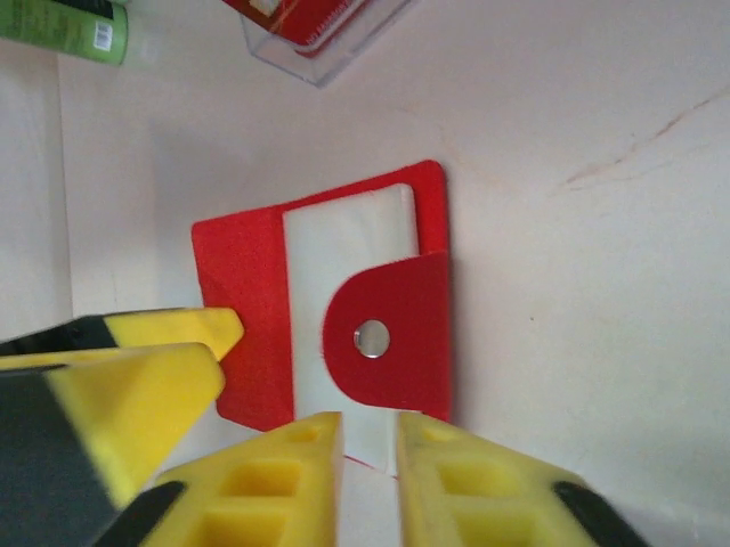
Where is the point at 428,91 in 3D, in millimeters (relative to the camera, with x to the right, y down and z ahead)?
(21, -59, 144)

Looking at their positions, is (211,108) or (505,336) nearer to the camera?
(505,336)

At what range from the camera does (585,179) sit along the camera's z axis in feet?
0.360

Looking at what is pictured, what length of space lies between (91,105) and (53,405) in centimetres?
46.9

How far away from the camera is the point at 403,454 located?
7.6 centimetres

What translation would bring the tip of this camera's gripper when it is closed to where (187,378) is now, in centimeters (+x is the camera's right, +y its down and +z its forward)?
(-4.8, -0.6, 2.4)

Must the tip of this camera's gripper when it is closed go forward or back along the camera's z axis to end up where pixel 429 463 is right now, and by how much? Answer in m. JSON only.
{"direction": "back", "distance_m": 0.025}

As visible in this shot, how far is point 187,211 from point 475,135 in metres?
0.214

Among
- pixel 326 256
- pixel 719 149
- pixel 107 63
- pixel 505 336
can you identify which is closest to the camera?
pixel 719 149

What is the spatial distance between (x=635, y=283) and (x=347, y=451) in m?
0.123

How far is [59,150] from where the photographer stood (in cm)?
61.0

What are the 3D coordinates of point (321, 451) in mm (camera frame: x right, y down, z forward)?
(-7, 29, 73)

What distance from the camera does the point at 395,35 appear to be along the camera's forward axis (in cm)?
15.3

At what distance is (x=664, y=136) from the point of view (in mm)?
97

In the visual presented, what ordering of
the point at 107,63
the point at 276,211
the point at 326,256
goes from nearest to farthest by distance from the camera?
the point at 326,256
the point at 276,211
the point at 107,63

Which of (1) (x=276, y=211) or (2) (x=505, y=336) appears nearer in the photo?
(2) (x=505, y=336)

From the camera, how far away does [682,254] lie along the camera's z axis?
96 millimetres

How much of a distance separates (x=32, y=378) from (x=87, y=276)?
48.1 cm

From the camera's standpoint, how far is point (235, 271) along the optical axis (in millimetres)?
234

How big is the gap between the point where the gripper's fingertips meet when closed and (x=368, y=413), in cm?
7.5

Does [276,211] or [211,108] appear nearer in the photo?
[276,211]

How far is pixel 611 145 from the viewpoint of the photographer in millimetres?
105

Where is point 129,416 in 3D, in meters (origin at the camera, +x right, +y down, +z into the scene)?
(-0.054, 0.033, 0.103)

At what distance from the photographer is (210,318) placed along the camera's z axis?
0.221 metres

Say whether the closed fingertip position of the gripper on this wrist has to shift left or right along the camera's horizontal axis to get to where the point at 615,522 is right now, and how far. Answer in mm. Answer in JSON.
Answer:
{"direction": "right", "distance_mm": 30}

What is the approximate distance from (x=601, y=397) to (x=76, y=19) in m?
0.424

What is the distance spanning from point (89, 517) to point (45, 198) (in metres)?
0.638
